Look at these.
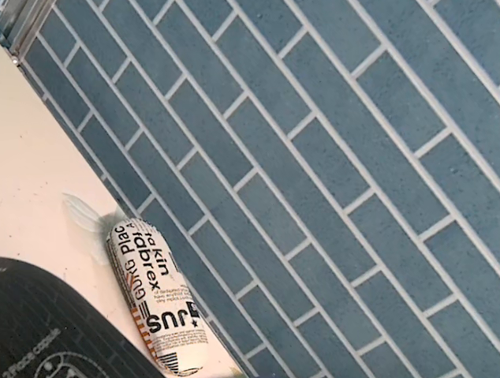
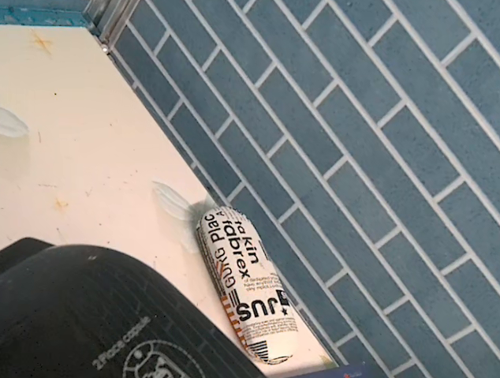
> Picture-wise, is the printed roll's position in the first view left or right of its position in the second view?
left
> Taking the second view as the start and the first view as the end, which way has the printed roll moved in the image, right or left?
left
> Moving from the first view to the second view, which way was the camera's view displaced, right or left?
left
